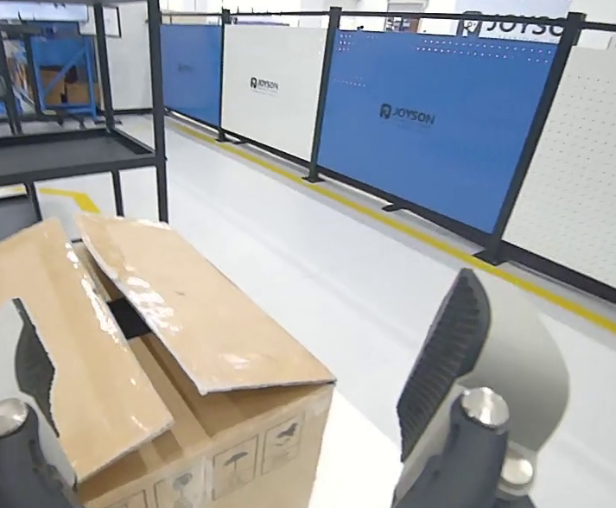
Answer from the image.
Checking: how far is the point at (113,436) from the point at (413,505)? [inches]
roughly 8 in

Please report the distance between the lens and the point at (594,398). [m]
Approximately 1.50 m.

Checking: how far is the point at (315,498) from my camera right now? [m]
Roughly 0.38 m.

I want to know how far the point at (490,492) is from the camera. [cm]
Looks like 7 cm.

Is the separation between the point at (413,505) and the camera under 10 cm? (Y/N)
Y

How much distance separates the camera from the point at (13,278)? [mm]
It's 323 mm away.

